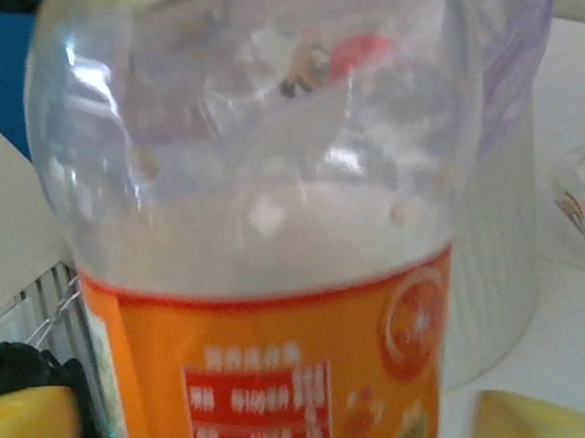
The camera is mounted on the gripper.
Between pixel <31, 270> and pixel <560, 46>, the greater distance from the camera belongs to pixel <31, 270>.
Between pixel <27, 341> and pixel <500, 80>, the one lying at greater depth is pixel <27, 341>.
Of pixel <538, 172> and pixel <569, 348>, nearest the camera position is pixel <569, 348>.
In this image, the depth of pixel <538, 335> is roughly 15.6 inches.
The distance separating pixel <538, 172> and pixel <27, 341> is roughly 25.7 inches.
